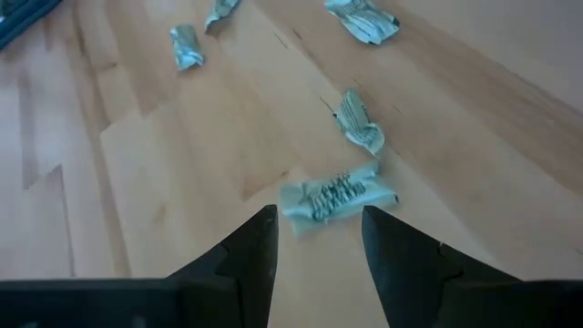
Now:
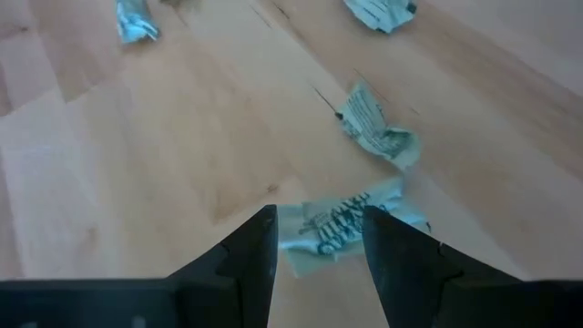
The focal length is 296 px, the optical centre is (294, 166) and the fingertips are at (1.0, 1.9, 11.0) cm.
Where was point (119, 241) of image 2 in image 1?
[180, 214]
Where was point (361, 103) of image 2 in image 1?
[350, 105]
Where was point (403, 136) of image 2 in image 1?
[375, 130]
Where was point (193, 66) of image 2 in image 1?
[229, 83]
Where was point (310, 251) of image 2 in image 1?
[306, 217]
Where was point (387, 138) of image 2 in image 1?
[365, 131]
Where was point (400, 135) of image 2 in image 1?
[373, 129]
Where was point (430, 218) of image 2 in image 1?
[398, 192]
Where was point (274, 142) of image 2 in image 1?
[287, 139]
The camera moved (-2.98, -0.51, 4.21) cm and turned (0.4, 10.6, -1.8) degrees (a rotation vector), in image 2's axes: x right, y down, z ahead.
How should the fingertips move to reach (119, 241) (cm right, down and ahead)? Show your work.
In image 1: (180, 214)
Lens distortion: small
With the camera's turn undone = (180, 214) rotated by (-0.4, -10.6, 1.8) degrees = (110, 216)
Parallax in y = 216 - 241 = -25 px
Pixels from centre = 216 - 166 = 50 px
Depth = (focal length * move down - pixels from centre * move ahead) / parallax = (296 * (-0.51) - 50 * 4.21) / (-25) = (-150.96 - 210.5) / (-25) = -361.46 / (-25) = 14.5 cm
Right of the camera = (x - centre x) * depth / focal length = (119 - 294) * 14.5 / 296 = -8.6 cm
Down from the camera = (y - centre y) * depth / focal length = (241 - 166) * 14.5 / 296 = 3.7 cm
From the fingertips = (right, down, depth) - fingertips = (-8.6, 3.7, 14.5) - (1.0, 1.9, 11.0) = (-9.6, 1.8, 3.5) cm
Between the fingers? no
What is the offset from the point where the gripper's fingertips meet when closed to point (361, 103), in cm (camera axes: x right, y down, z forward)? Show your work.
In image 1: (350, 105)
Lens distortion: small
With the camera's turn undone = (350, 105) rotated by (-0.4, -10.6, 1.8) degrees = (296, 109)
Parallax in x = 296 - 361 = -65 px
Pixels from centre = 296 - 294 = 2 px
Depth = (focal length * move right - pixels from centre * move ahead) / parallax = (296 * (-2.98) - 2 * 4.21) / (-65) = (-882.08 - 8.42) / (-65) = -890.5 / (-65) = 13.7 cm
Right of the camera = (x - centre x) * depth / focal length = (361 - 294) * 13.7 / 296 = 3.1 cm
Down from the camera = (y - centre y) * depth / focal length = (103 - 166) * 13.7 / 296 = -2.9 cm
From the fingertips = (right, down, depth) - fingertips = (3.1, -2.9, 13.7) - (1.0, 1.9, 11.0) = (2.1, -4.8, 2.7) cm
Between the fingers? no
